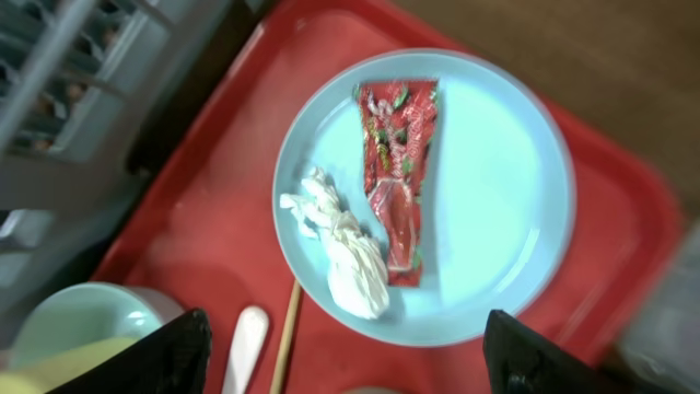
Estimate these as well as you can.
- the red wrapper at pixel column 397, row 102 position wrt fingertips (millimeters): right: 33, up: 30, forward: 170
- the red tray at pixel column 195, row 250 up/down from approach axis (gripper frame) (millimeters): down: 74
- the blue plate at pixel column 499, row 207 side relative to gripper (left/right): right
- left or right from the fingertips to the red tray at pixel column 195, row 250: left
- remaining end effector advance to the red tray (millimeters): 149
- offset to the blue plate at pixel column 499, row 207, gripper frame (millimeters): right: 99, down: 32, forward: 137
